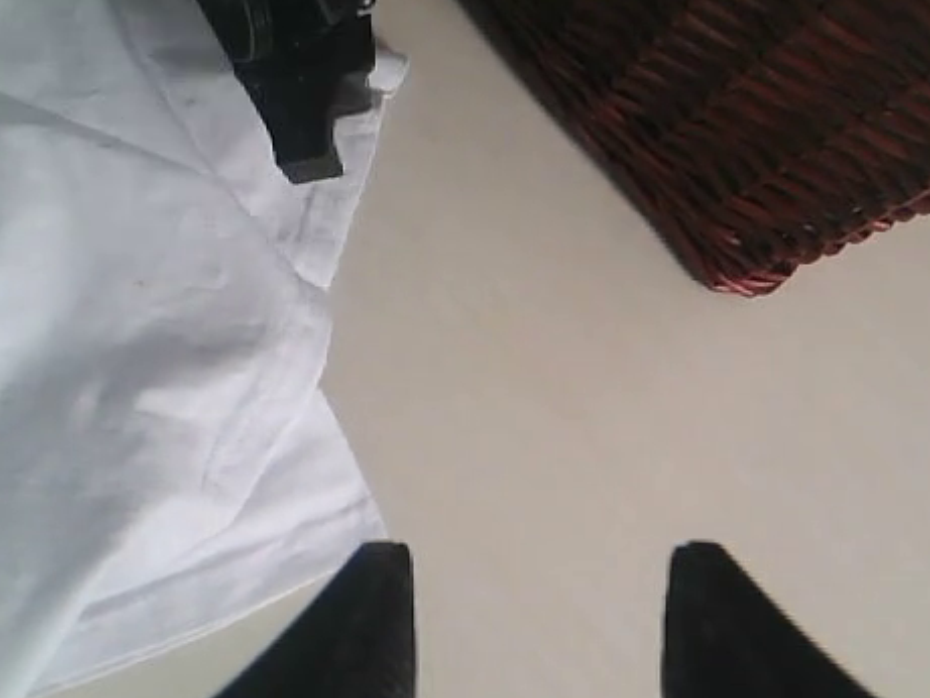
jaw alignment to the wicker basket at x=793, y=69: right 10.4 cm; up 3.4 cm
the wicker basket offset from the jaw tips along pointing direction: 29.7 cm
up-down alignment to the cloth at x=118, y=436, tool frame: down 8.6 cm
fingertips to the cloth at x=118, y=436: 28.0 cm
